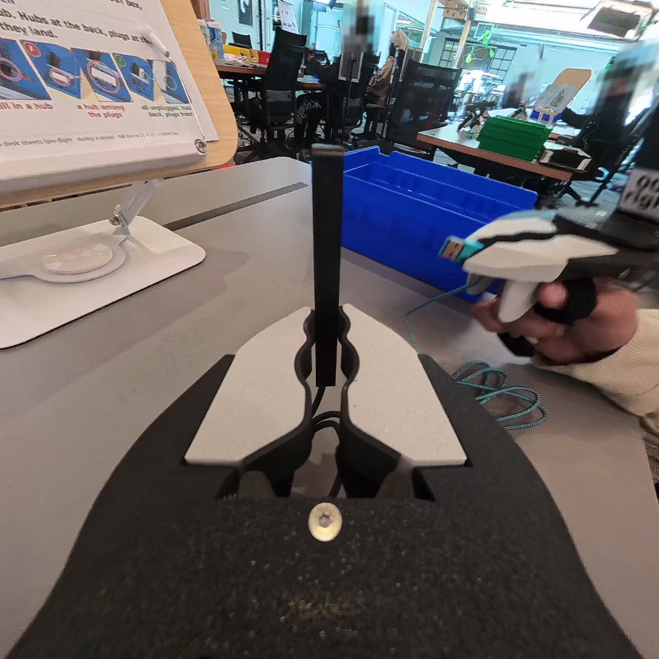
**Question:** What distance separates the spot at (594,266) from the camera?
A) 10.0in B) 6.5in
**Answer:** B) 6.5in

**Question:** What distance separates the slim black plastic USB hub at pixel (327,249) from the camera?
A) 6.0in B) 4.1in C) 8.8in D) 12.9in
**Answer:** B) 4.1in

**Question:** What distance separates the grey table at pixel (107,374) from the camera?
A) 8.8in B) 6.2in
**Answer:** A) 8.8in

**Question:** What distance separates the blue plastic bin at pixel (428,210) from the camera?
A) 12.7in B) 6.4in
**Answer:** A) 12.7in

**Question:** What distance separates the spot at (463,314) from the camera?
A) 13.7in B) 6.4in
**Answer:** A) 13.7in

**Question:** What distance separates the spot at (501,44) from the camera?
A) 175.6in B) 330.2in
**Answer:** A) 175.6in

